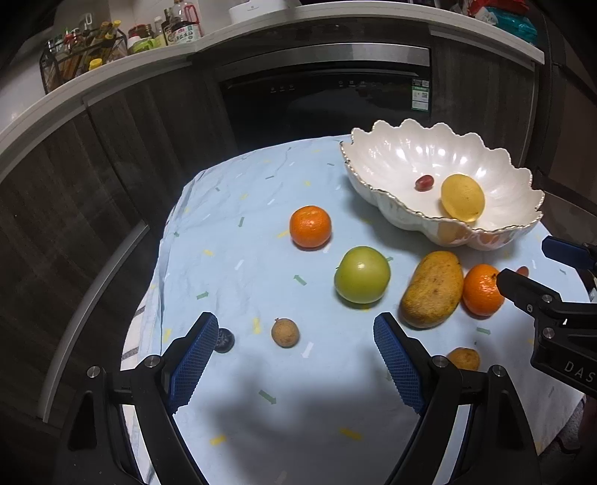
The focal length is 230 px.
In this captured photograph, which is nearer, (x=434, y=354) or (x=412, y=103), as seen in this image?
(x=434, y=354)

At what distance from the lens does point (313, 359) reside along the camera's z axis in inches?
6.51

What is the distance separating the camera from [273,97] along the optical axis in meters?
0.531

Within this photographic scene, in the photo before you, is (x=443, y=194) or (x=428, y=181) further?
(x=428, y=181)

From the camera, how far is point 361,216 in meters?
0.268

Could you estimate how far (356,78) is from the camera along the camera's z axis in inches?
16.79

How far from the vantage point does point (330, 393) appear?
14.5cm

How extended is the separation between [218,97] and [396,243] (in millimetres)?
673

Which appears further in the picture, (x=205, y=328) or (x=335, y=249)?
(x=335, y=249)

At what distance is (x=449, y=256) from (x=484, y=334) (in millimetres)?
80

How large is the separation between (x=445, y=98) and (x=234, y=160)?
1.755 ft

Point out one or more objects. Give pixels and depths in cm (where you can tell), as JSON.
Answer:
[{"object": "green apple", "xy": [362, 280], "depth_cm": 16.7}, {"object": "white scalloped bowl", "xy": [373, 186]}, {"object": "wire rack", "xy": [82, 56]}, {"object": "mango", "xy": [431, 288], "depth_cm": 15.6}, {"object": "small brown longan", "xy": [284, 331], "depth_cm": 16.9}, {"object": "blueberry", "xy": [223, 340]}]

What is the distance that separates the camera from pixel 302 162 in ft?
1.244

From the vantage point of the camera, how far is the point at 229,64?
1.525ft

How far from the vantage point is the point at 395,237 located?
0.237 m

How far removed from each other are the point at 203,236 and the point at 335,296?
0.185m

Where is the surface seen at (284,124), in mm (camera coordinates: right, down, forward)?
(-33, -380, 592)

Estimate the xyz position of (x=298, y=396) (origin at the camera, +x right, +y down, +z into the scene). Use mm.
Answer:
(2, 106, 146)
